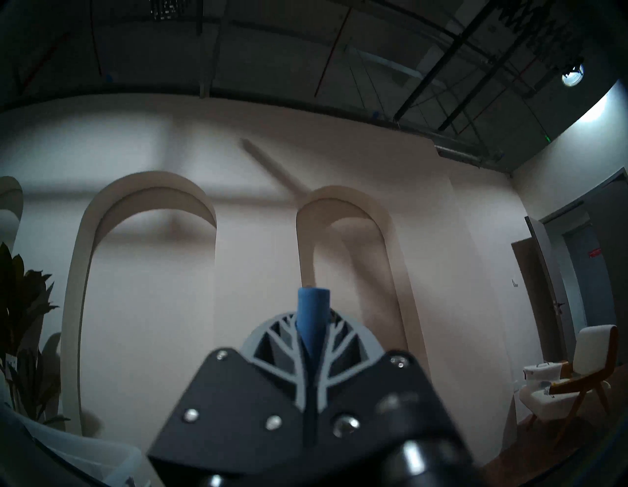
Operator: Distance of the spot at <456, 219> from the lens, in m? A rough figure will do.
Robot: 2.06m, roughly.
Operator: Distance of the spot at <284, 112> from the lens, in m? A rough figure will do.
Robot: 1.97m, roughly.
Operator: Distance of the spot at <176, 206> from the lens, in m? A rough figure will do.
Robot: 1.55m, roughly.
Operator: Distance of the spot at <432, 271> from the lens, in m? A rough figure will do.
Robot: 1.73m, roughly.
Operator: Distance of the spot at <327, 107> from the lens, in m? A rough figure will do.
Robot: 2.07m, roughly.
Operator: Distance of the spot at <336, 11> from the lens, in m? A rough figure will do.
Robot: 1.34m, roughly.
